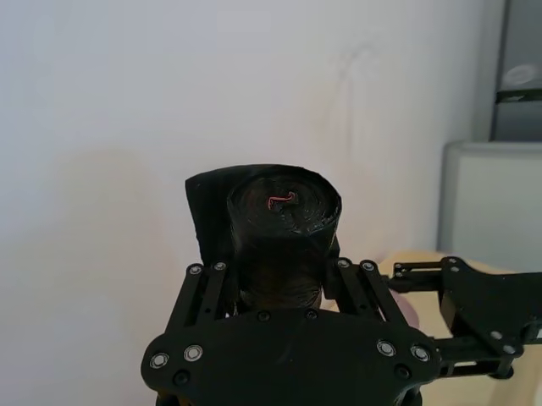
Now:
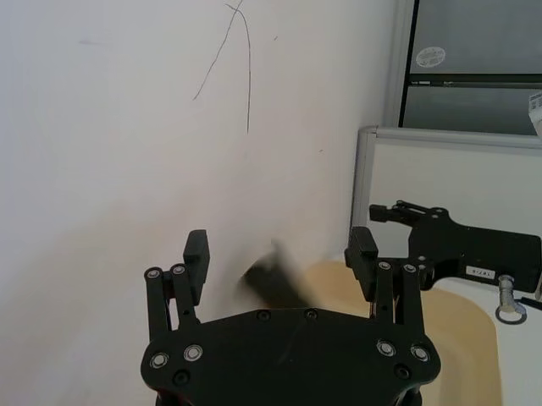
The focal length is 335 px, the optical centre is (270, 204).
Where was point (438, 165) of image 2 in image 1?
[525, 174]
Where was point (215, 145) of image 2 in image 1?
[326, 164]
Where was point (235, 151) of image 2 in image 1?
[338, 168]
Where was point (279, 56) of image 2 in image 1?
[370, 100]
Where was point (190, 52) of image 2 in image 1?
[313, 110]
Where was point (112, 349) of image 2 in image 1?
hidden
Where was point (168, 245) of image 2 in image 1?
hidden
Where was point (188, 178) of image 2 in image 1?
hidden
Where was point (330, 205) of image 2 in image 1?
[417, 210]
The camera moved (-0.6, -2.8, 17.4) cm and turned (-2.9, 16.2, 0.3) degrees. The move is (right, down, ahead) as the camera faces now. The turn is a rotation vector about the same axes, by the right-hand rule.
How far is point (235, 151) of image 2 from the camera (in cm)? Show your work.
Same point in image 1: (338, 168)
Lens distortion: small
Without the rotation = (338, 168) rotated by (2.9, -16.2, -0.3) degrees = (242, 151)
Parallax in x = 242 - 235 = 7 px, too small to triangulate
Estimated depth: about 33.8 cm
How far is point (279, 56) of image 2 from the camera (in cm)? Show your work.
Same point in image 1: (370, 100)
Lens distortion: small
Without the rotation = (370, 100) rotated by (2.9, -16.2, -0.3) degrees = (273, 86)
Parallax in y = 86 - 56 = 30 px
Pixels from centre = 86 - 204 = -118 px
Depth = (focal length * move down - pixels from centre * move ahead) / parallax = (335 * (-2.8) - (-118) * 17.4) / 30 = (-938 - (-2053.2)) / 30 = 1115.2 / 30 = 37.2 cm
